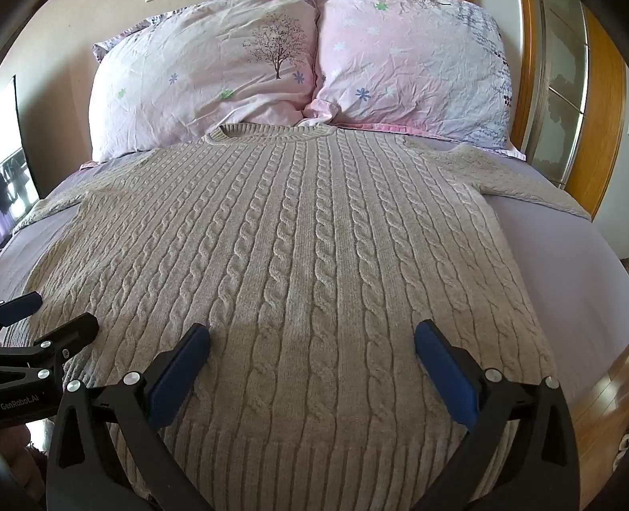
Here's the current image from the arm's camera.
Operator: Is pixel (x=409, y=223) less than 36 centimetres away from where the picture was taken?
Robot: Yes.
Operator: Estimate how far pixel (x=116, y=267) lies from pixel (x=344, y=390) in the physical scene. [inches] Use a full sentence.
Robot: The direct distance between pixel (x=344, y=390) and pixel (x=116, y=267) works out to 7.1 inches.
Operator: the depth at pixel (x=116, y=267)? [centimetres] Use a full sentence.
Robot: The camera is separated from pixel (x=116, y=267) by 14.5 centimetres.
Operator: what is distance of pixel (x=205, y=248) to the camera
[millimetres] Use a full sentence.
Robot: The distance between the lens and pixel (x=205, y=248) is 159 millimetres.
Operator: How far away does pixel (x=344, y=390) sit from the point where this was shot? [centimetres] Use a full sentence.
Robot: From where the picture was taken, pixel (x=344, y=390) is about 9.5 centimetres away.
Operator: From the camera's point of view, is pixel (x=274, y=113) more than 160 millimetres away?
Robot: Yes.
